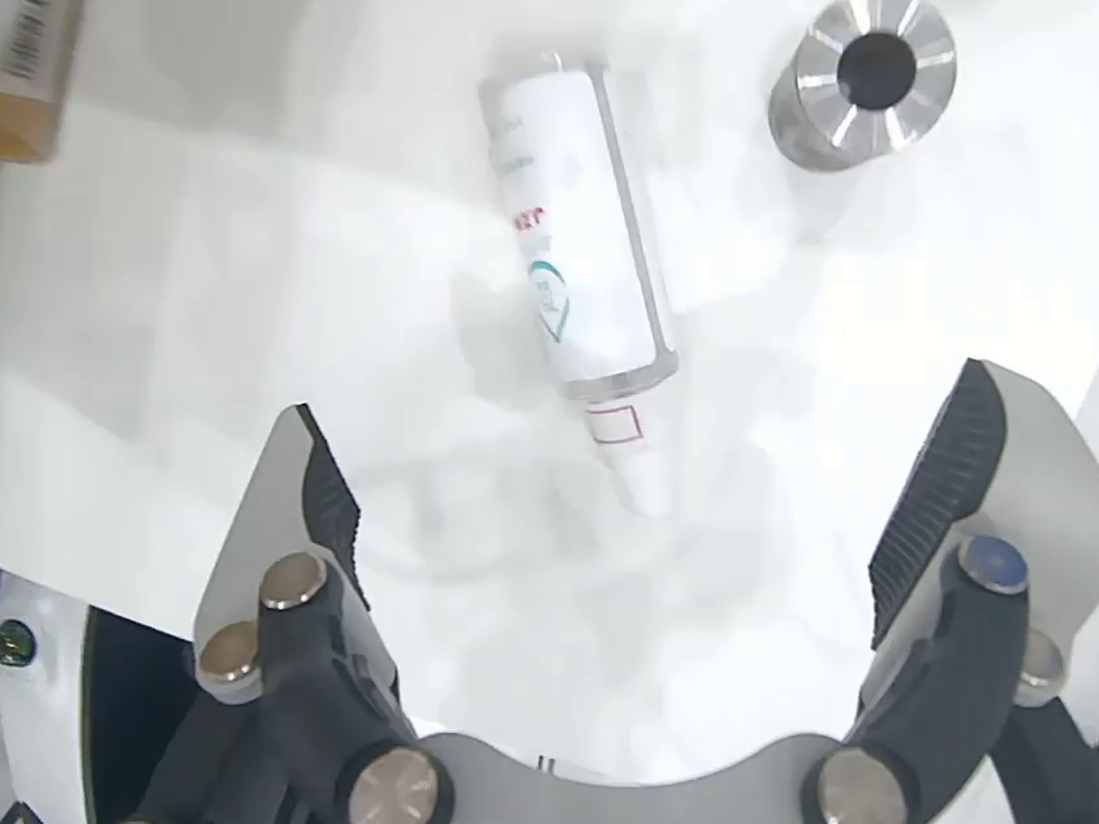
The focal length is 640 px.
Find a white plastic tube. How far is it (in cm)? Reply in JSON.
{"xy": [563, 163], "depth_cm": 18.1}
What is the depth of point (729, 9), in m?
0.201
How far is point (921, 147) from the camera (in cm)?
20.5
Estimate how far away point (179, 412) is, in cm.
24.4
